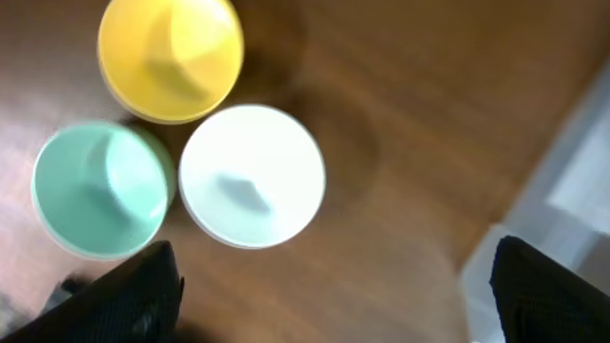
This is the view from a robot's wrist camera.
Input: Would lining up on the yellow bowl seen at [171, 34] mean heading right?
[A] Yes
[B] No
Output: B
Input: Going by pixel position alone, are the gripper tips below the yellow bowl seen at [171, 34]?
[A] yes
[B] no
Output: A
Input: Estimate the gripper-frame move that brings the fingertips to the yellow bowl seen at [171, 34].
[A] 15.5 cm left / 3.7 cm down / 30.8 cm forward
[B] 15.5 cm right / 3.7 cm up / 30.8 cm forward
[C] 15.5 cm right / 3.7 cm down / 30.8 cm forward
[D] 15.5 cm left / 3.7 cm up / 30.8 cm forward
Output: A
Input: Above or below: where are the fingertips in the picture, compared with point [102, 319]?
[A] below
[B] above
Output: B
